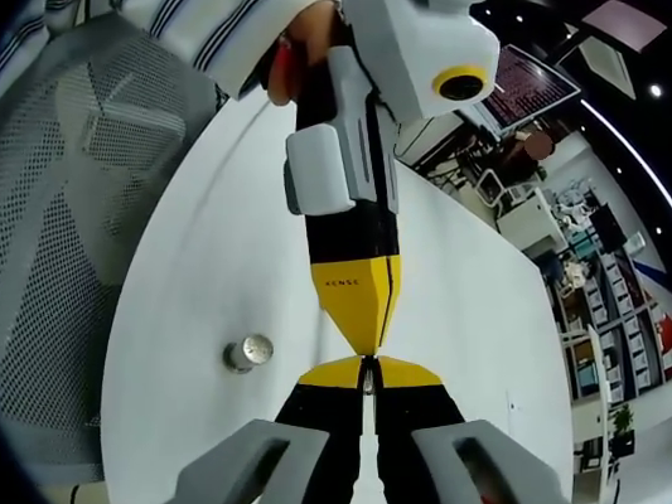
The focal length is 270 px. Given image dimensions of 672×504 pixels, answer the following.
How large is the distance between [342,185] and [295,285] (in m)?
0.184

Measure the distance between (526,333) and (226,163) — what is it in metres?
0.721

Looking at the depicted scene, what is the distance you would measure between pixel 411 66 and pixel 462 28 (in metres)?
0.030

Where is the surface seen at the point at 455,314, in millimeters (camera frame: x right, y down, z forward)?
(187, 100, 384)

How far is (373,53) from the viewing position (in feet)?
0.275

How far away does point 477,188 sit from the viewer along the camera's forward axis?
1.902m

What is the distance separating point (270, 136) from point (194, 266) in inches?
8.52

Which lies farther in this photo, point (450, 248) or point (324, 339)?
point (450, 248)

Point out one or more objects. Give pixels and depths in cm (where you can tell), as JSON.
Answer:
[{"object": "bare-topped upright pin", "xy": [249, 352], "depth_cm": 14.5}, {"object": "mesh chair", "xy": [49, 183]}]

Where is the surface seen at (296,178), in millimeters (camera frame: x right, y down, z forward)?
(-14, -26, 93)

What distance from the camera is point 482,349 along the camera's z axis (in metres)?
0.383

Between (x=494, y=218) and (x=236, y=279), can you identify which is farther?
(x=494, y=218)

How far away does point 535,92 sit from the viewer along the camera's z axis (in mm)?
384

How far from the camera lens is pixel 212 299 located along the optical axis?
207 millimetres

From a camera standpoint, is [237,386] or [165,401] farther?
[237,386]

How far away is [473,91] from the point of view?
102 millimetres

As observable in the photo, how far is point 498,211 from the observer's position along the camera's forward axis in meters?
3.205

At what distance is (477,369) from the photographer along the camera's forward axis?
0.353 m
